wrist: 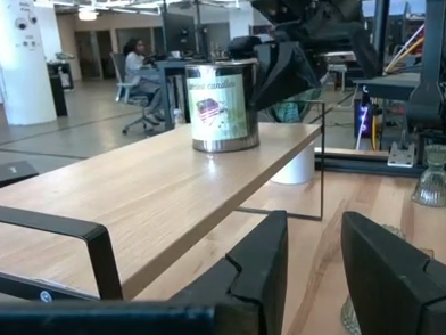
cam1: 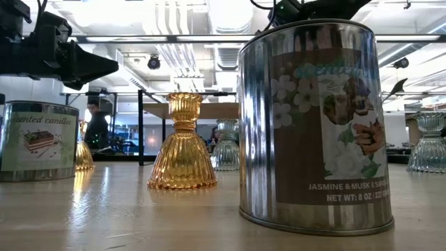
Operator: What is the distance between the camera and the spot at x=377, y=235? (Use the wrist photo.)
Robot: ~8.2 centimeters
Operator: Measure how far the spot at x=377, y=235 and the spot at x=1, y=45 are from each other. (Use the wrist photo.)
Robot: ~458.7 centimeters
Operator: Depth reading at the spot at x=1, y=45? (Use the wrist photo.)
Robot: ~393.7 centimeters
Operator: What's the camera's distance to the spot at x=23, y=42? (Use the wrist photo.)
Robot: ~396.3 centimeters
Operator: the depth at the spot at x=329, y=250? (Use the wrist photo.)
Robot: ~45.4 centimeters
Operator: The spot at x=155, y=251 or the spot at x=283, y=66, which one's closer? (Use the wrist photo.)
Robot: the spot at x=155, y=251
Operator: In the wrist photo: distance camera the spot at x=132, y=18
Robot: ~448.1 centimeters
